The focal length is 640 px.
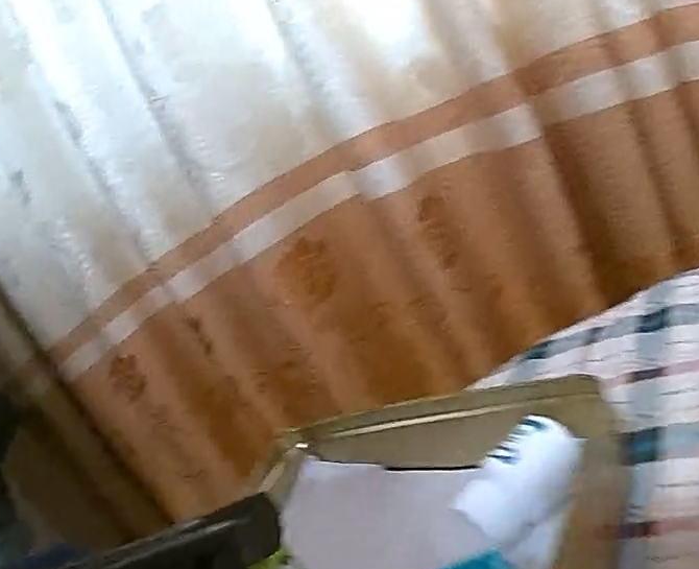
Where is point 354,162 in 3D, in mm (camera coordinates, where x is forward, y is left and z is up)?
(629, 0, 120)

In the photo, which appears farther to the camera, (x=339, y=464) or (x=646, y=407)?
(x=339, y=464)

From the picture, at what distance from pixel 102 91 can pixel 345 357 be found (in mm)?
476

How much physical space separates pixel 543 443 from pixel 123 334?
2.721ft

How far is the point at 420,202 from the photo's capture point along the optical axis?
2.065ft

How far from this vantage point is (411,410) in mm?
330

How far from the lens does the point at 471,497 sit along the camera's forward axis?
0.253 meters

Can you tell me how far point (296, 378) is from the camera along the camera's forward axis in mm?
868

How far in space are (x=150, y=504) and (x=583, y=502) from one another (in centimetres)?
105.6

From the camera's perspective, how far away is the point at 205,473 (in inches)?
39.55

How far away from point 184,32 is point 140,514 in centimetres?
83.8

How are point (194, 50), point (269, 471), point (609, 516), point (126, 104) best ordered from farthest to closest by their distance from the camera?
point (126, 104)
point (194, 50)
point (269, 471)
point (609, 516)

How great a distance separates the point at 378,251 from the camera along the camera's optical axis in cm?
76.9

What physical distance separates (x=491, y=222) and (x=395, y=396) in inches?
10.60

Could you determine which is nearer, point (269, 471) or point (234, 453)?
point (269, 471)

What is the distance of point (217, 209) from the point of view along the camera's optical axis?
734 mm

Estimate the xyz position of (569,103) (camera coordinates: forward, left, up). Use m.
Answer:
(0.543, -0.183, 0.171)

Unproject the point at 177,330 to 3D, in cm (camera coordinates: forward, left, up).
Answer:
(95.6, 26.2, -5.5)

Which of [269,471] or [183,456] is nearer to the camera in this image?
[269,471]

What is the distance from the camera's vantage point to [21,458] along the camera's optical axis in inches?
44.54

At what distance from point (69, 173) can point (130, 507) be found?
2.011 ft

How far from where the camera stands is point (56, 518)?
1189mm

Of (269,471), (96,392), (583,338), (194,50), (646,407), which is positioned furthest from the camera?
(96,392)
